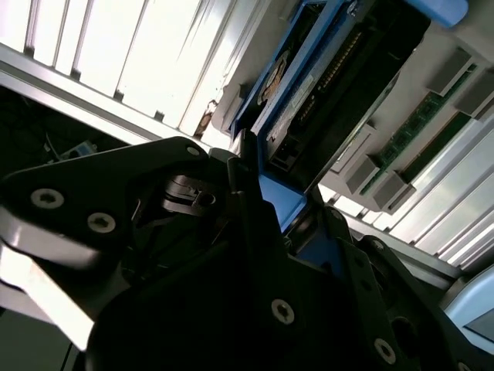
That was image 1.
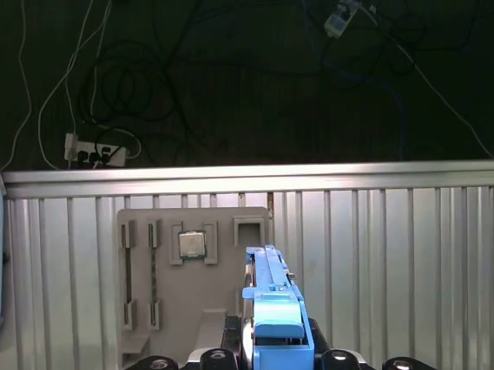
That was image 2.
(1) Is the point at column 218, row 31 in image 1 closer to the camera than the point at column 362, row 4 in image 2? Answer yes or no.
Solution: yes
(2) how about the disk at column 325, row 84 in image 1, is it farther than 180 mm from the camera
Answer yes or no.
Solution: no
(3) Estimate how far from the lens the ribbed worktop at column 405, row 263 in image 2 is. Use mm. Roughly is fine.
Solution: about 484 mm
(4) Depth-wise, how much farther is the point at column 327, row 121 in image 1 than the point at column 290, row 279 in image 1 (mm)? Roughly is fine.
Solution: about 49 mm
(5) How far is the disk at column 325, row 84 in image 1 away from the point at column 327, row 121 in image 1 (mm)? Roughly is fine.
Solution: about 14 mm
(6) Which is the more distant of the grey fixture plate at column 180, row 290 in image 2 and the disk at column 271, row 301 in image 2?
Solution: the grey fixture plate
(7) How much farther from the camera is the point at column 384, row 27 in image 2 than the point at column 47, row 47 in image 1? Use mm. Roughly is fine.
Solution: 1074 mm
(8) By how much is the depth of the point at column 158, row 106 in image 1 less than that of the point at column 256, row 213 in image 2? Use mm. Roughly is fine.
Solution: 187 mm
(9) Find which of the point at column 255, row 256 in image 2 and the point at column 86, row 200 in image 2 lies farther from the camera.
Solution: the point at column 86, row 200 in image 2
